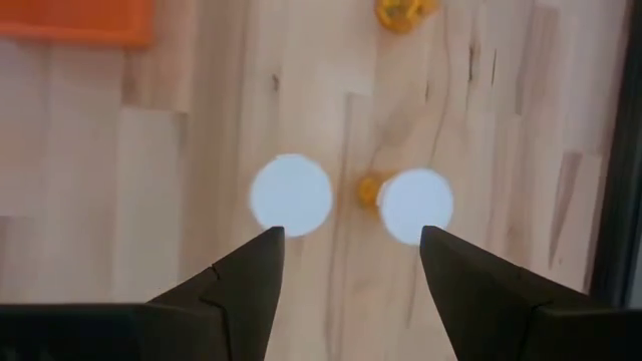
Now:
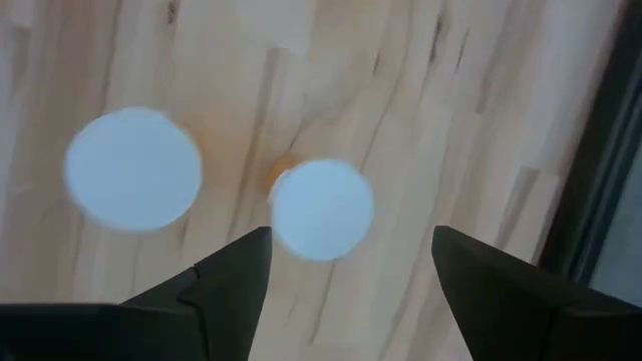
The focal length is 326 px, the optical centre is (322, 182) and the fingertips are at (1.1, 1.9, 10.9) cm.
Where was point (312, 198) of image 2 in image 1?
[409, 200]
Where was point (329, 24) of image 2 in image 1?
[386, 67]
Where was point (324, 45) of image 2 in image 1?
[385, 83]
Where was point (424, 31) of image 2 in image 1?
[461, 60]
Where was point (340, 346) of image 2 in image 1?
[432, 327]
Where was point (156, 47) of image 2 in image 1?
[268, 110]
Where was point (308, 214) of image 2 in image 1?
[408, 211]
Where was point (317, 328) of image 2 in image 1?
[411, 313]
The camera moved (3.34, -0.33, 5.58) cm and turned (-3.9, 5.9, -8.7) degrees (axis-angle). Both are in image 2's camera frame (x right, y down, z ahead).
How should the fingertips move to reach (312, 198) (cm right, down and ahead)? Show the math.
In image 1: (409, 200)
Lens distortion: small
Corrected for the turn = (409, 200) rotated by (3.9, -5.9, 8.7) degrees = (372, 188)
Shift in x = 372 - 312 = 60 px
Pixels from centre = 372 - 322 = 50 px
Depth = (focal length * move right - pixels from centre * move ahead) / shift = (326 * 3.34 - 50 * 5.58) / 60 = (1088.84 - 279) / 60 = 809.84 / 60 = 13.5 cm
Right of the camera = (x - centre x) * depth / focal length = (312 - 322) * 13.5 / 326 = -0.4 cm
Down from the camera = (y - centre y) * depth / focal length = (198 - 182) * 13.5 / 326 = 0.7 cm
From the fingertips = (right, down, depth) - fingertips = (-0.4, 0.7, 13.5) - (1.1, 1.9, 10.9) = (-1.5, -1.2, 2.6) cm
Between the fingers? no
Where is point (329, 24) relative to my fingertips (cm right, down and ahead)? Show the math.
In image 1: (386, 67)
Lens distortion: small
Corrected for the turn = (386, 67) rotated by (3.9, -5.9, 8.7) degrees = (371, 52)
Shift in x = 371 - 329 = 42 px
Pixels from centre = 371 - 322 = 49 px
Depth = (focal length * move right - pixels from centre * move ahead) / shift = (326 * 3.34 - 49 * 5.58) / 42 = (1088.84 - 273.42) / 42 = 815.42 / 42 = 19.4 cm
Right of the camera = (x - centre x) * depth / focal length = (329 - 322) * 19.4 / 326 = 0.4 cm
Down from the camera = (y - centre y) * depth / focal length = (24 - 182) * 19.4 / 326 = -9.4 cm
From the fingertips = (right, down, depth) - fingertips = (0.4, -9.4, 19.4) - (1.1, 1.9, 10.9) = (-0.7, -11.3, 8.5) cm
Between the fingers? no
